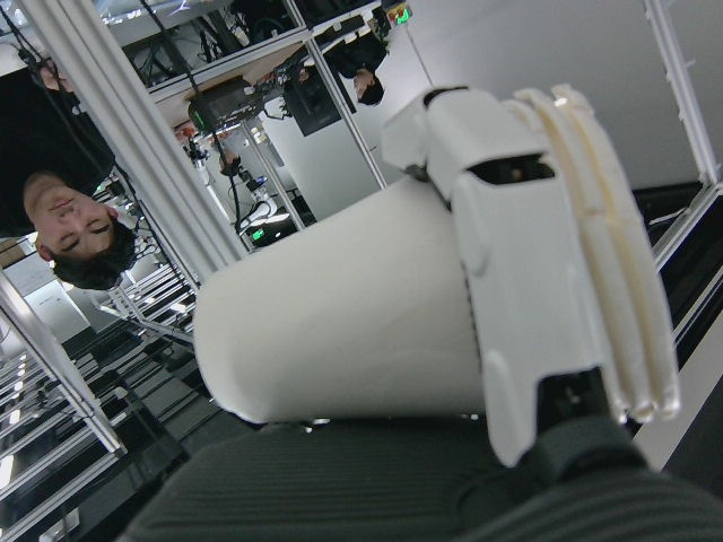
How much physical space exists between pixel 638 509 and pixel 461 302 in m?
0.046

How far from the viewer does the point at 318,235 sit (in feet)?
0.417

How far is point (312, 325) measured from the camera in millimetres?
116

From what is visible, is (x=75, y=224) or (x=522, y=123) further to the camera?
(x=75, y=224)

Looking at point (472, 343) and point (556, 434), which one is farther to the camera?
point (472, 343)

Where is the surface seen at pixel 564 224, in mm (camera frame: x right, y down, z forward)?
(34, -9, 89)

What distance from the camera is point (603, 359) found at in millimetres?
87

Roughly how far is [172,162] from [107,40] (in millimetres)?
138

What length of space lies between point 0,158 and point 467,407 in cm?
141.9

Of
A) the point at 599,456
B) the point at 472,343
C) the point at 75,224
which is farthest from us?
the point at 75,224

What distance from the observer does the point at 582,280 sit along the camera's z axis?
0.088m

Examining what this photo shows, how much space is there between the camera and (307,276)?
0.120 meters

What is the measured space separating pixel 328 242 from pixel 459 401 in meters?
0.047

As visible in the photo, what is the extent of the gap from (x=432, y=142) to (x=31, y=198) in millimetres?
1377

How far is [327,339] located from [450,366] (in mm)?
27

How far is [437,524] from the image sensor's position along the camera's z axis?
91 mm

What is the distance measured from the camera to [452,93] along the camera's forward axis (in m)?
0.109

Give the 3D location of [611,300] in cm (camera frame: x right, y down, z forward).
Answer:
(4.4, 0.5, 9.3)

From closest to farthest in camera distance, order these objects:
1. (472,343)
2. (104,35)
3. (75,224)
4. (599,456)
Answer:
(599,456)
(472,343)
(104,35)
(75,224)

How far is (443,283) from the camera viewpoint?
106 mm

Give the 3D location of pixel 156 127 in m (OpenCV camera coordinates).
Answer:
(-0.224, -0.161, 0.569)

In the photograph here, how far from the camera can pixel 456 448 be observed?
0.111 metres

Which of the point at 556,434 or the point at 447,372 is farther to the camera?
the point at 447,372
